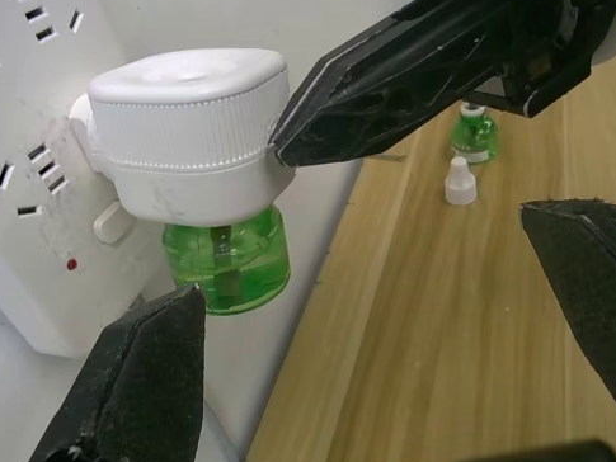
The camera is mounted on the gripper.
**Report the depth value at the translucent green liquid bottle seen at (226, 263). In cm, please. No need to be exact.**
I'd estimate 15 cm.

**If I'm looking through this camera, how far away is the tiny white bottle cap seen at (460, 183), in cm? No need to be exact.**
37 cm from the camera.

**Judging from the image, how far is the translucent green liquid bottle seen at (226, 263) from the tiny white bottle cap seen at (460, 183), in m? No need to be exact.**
Roughly 0.26 m.

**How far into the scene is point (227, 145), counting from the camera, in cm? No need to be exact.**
It's roughly 13 cm from the lens.

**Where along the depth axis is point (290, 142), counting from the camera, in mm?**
The camera is 129 mm from point (290, 142).

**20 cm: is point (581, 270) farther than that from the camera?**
no

